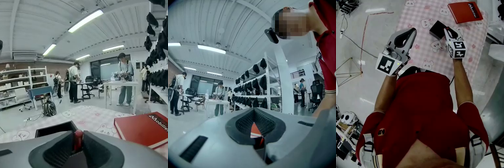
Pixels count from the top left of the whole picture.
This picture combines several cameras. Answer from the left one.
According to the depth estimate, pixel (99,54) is 5.4 metres from the camera.
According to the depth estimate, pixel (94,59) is 5.5 metres from the camera.
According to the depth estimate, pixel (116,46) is 3.5 metres from the camera.
